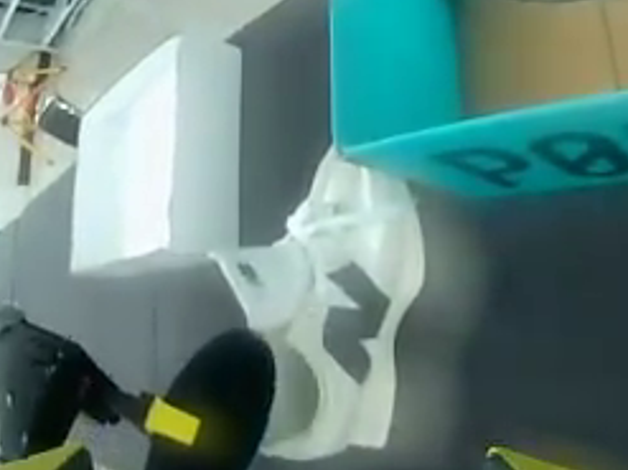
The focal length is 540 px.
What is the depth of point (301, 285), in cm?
42.3
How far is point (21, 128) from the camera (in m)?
4.317
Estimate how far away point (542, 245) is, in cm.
37.4
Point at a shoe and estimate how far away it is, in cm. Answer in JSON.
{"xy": [331, 288], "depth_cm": 43.1}
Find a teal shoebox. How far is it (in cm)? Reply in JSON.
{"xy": [418, 110], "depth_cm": 37.9}
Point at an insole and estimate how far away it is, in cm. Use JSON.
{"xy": [225, 384], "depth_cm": 40.1}
